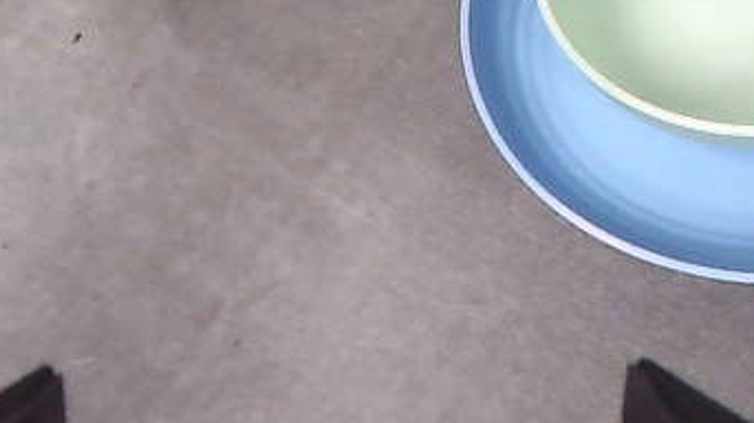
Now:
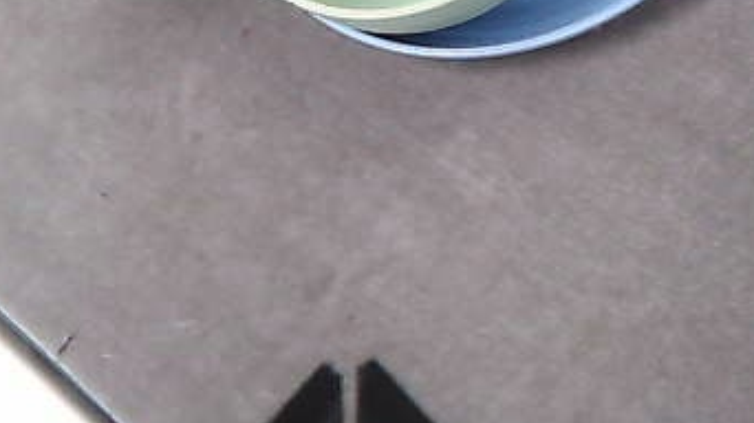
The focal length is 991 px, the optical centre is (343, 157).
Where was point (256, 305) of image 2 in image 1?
[150, 337]
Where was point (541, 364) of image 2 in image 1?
[411, 371]
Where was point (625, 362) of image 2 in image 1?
[485, 362]
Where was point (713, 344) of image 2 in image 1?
[562, 340]
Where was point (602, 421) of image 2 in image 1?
[467, 419]
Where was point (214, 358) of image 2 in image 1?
[112, 391]
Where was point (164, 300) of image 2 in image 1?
[63, 340]
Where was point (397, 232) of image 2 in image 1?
[279, 259]
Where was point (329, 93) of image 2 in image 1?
[214, 136]
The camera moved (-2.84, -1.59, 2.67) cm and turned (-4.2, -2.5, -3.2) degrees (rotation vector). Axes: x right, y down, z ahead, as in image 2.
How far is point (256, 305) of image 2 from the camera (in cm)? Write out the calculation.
Match in image 1: (150, 337)
Lens distortion: small
Without the rotation = (150, 337) rotated by (4.2, 2.5, 3.2) degrees = (189, 252)
Parallax in x = 189 − 256 = -67 px
Pixels from centre = 189 − 343 = -154 px
Depth = (focal length × move right − pixels from centre × move ahead) / parallax = (991 × (-2.84) − (-154) × 2.67) / (-67) = (-2814.44 − (-411.18)) / (-67) = -2403.26 / (-67) = 35.9 cm
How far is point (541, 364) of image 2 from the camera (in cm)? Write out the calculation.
Match in image 1: (411, 371)
Lens distortion: small
Without the rotation = (411, 371) rotated by (4.2, 2.5, 3.2) degrees = (443, 301)
Parallax in x = 443 − 541 = -98 px
Pixels from centre = 443 − 343 = 100 px
Depth = (focal length × move right − pixels from centre × move ahead) / parallax = (991 × (-2.84) − 100 × 2.67) / (-98) = (-2814.44 − 267) / (-98) = -3081.44 / (-98) = 31.4 cm
